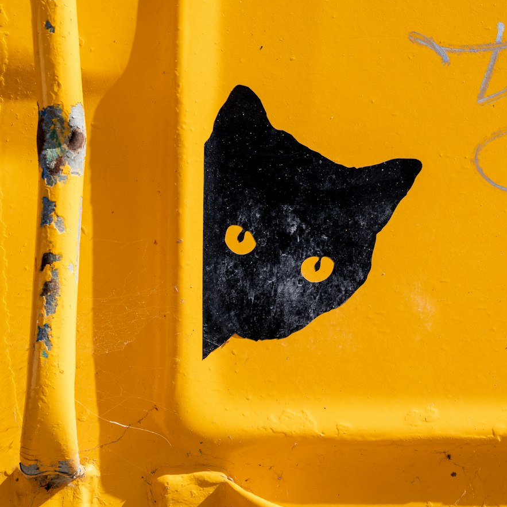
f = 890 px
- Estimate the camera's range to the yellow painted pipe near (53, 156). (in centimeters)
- About 33.3cm
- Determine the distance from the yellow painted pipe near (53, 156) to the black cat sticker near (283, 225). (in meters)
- About 0.099m
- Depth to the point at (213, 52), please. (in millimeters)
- About 371mm
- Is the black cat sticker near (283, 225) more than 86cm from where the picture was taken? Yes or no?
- No
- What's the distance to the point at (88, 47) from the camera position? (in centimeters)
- About 36.8cm
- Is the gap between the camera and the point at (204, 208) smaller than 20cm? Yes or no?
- No
